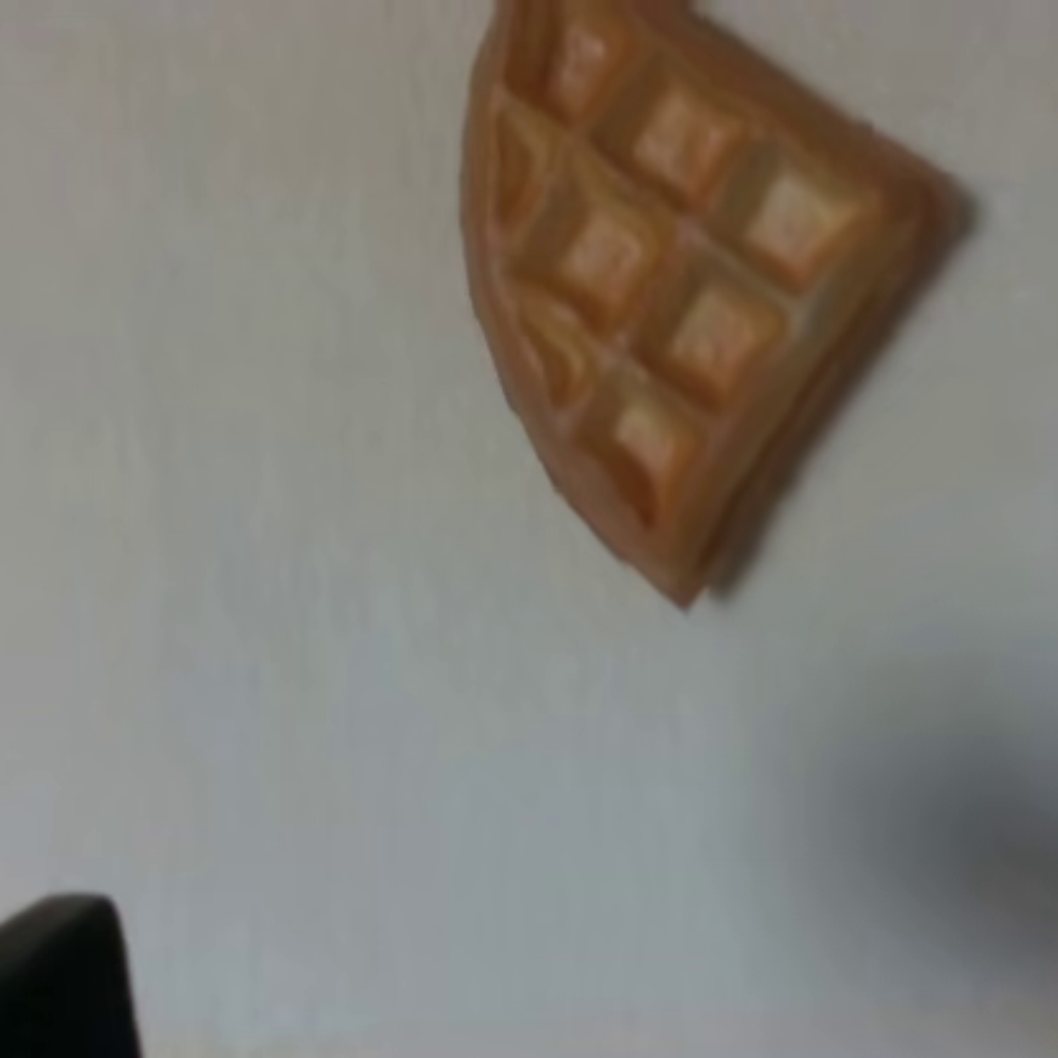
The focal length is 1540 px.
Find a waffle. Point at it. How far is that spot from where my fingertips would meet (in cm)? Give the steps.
Where the fingertips would meet: at (761, 998), depth: about 12.4 cm
Waffle: at (694, 243), depth: about 25.5 cm
Ahead = object depth - fingertip depth = 25.5 - 12.4 = 13.1 cm
Right of the fingertips: about -0.7 cm
Down from the fingertips: about -9.2 cm
Distance = sqrt(ahead^2 + right^2 + down^2) = sqrt(13.1^2 + (-0.7)^2 + (-9.2)^2) = 16.0 cm
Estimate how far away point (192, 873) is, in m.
0.303
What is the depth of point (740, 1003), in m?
0.300
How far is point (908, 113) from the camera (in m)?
0.282
